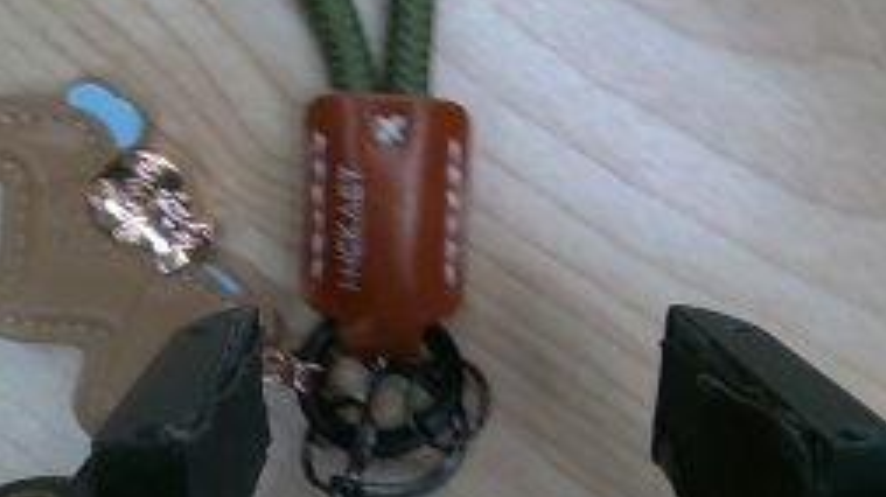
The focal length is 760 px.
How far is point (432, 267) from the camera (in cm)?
11.4
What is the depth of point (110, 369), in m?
0.121
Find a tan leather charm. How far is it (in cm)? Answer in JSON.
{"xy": [71, 288], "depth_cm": 11.7}
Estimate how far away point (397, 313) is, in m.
0.116
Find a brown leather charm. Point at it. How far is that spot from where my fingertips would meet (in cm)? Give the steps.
Where the fingertips would meet: at (461, 380), depth ~ 11.2 cm
Brown leather charm: at (383, 138), depth ~ 10.8 cm
Forward = object depth - fingertip depth = 10.8 - 11.2 = -0.4 cm
Right of the fingertips ~ -1.1 cm
Down from the fingertips ~ -3.5 cm
Straight-line distance = sqrt(forward**2 + right**2 + down**2) = sqrt((-0.4)**2 + (-1.1)**2 + (-3.5)**2) = 3.7 cm
